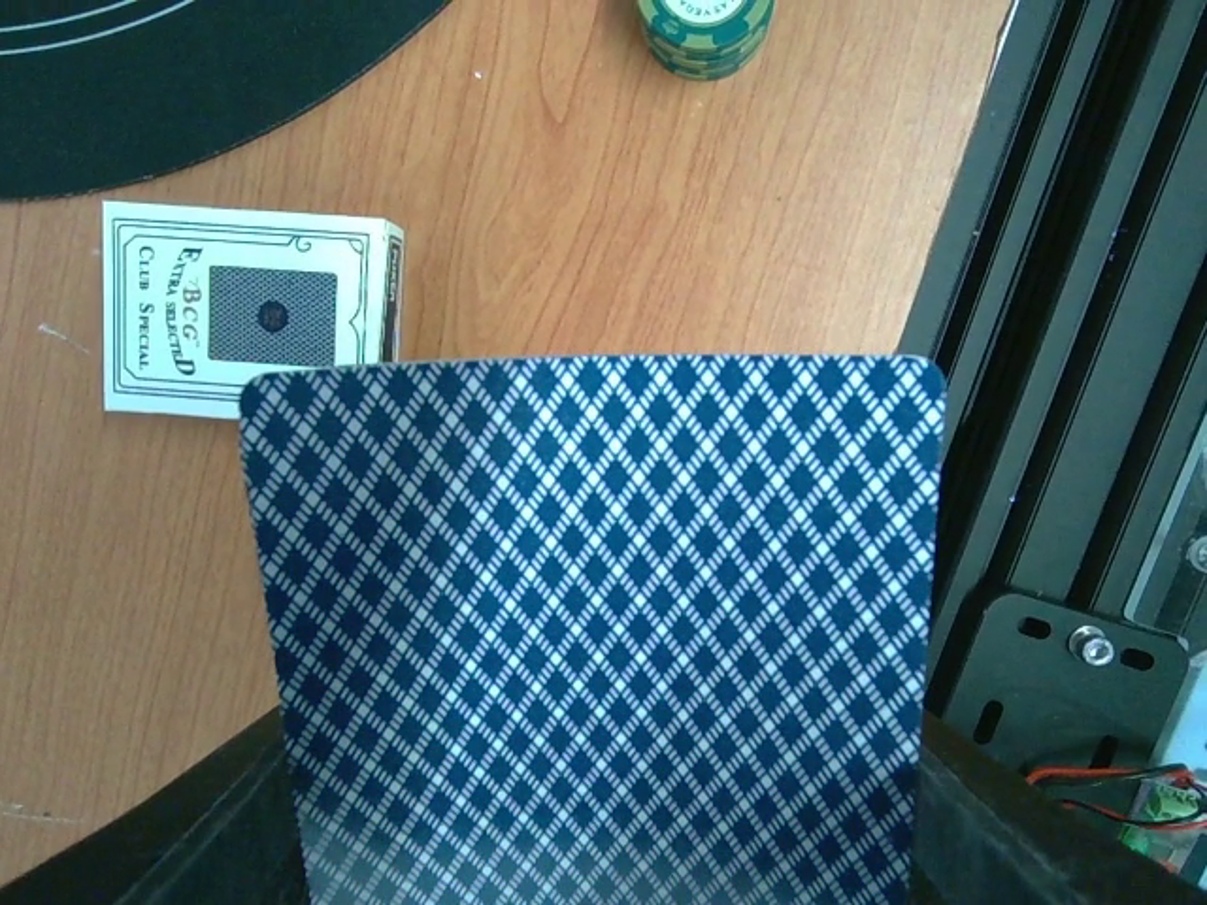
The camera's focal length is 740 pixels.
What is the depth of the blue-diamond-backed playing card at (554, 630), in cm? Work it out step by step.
Physical span ≈ 6.2 cm
Opposite edges: (272, 630), (925, 630)
Apparent span = 925 − 272 = 653 px
Depth = focal length × physical span / apparent span = 740 × 6.2 / 653 = 7.0 cm
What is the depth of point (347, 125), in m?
0.237
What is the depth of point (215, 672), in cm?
26.1
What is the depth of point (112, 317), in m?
0.227
